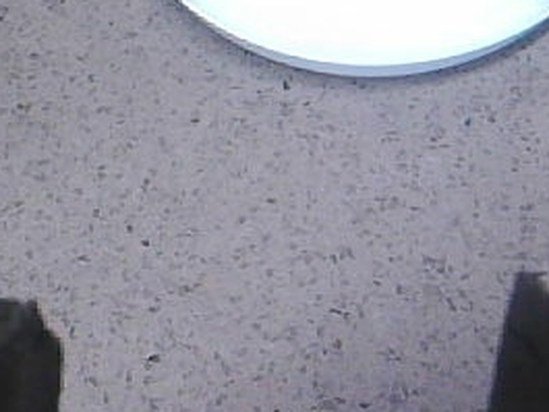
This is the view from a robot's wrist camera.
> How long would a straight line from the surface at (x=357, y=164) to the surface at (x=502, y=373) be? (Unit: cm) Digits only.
20.9
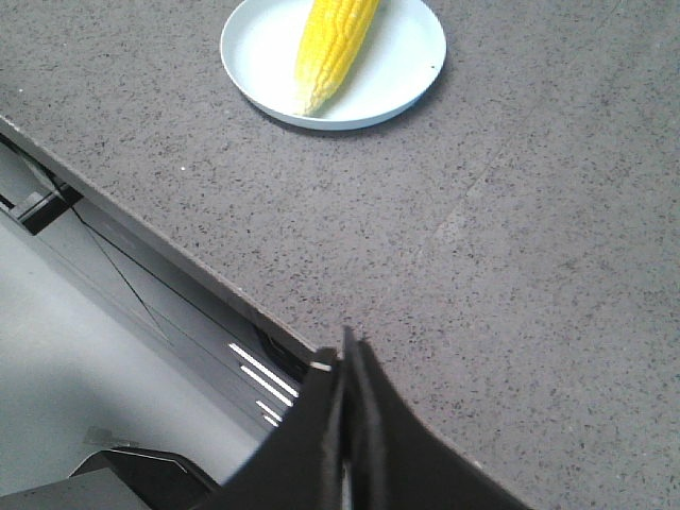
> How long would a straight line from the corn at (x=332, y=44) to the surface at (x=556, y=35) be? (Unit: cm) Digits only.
21.5
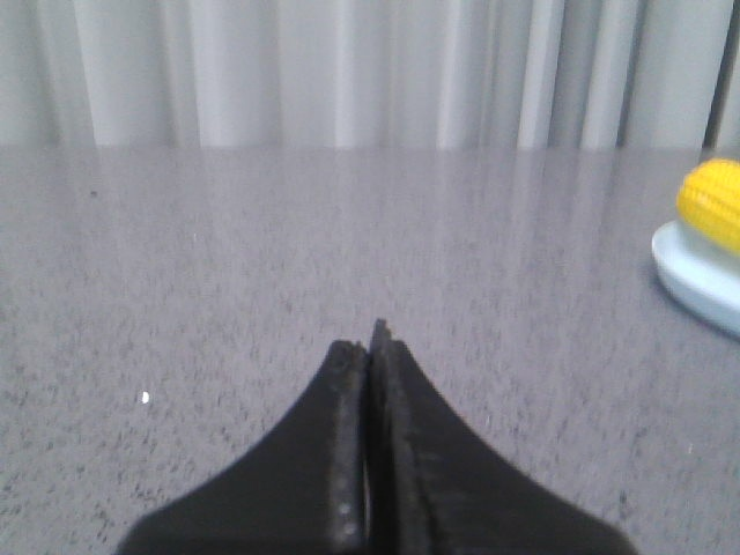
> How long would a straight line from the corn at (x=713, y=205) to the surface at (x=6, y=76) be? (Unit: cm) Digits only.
76.9
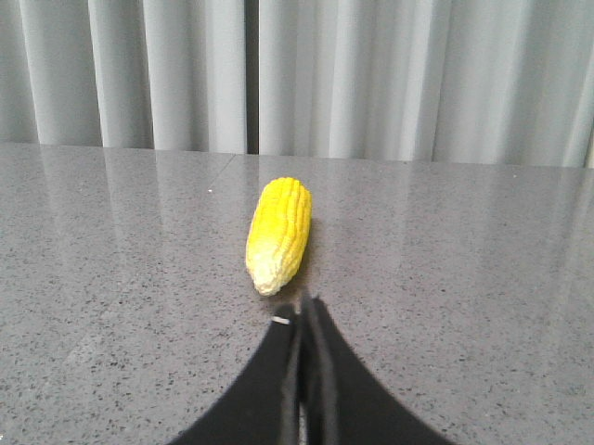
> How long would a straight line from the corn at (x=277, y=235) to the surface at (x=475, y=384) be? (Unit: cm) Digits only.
15.8
